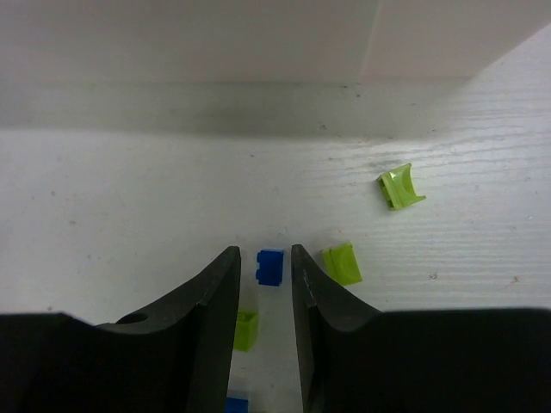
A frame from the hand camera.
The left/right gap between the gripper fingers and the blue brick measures 0.2cm right.
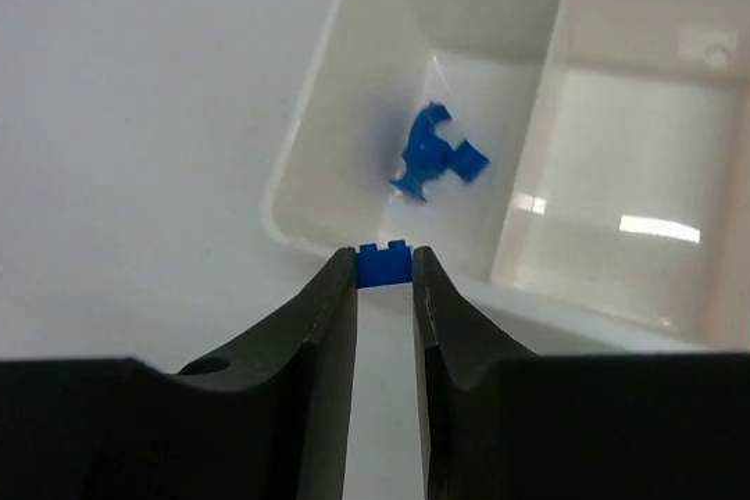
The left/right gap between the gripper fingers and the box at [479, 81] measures 4.6cm right.
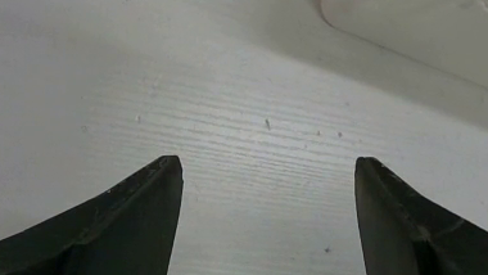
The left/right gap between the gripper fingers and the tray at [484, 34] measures 10.4cm right.
